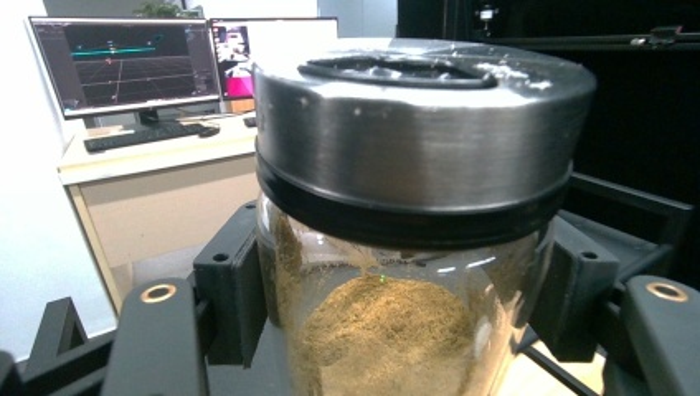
A string stretched from point column 283, row 202 to point column 225, row 312 would measure 30mm.
Point column 283, row 202 is at a depth of 63mm.
Point column 225, row 312 and point column 184, row 28 differ in depth, and the closer of them is point column 225, row 312.
Point column 30, row 213 is at a depth of 1118mm.
Judging by eye, point column 78, row 183 is 1164mm from the camera.
